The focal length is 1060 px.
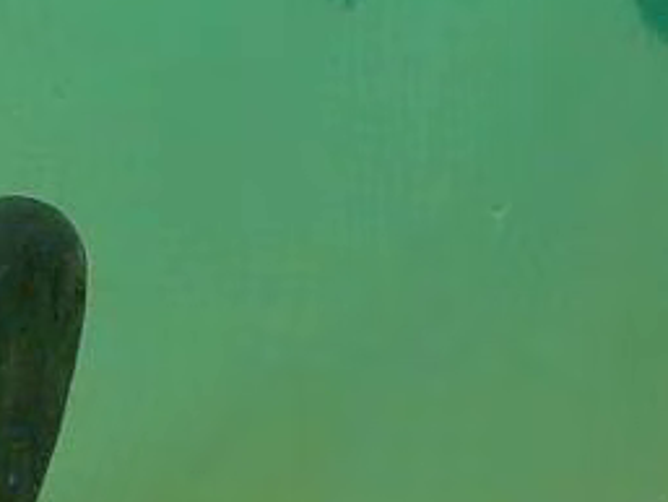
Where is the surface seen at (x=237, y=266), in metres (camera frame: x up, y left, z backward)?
(-0.003, 0.020, -0.221)

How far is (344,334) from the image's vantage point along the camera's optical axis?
0.243 metres

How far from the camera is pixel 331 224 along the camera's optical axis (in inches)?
8.88

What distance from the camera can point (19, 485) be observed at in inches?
3.31

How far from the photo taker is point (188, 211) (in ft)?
0.688

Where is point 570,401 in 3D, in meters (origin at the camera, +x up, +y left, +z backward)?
(-0.040, -0.064, -0.289)

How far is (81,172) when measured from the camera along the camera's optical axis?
7.73 inches

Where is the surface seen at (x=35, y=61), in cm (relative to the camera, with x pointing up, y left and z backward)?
(3.3, 5.2, -18.2)

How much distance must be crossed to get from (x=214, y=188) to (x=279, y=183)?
14mm

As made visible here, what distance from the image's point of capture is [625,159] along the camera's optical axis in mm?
250

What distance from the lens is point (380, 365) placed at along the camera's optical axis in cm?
25.3

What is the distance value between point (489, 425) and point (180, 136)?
0.125m

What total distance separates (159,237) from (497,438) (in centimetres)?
11.9

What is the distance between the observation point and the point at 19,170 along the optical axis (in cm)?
19.1

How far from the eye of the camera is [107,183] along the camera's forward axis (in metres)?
0.200

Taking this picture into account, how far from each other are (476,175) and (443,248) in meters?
0.019

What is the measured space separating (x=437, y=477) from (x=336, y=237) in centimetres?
8.7

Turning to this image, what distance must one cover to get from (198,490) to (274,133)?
0.090 meters
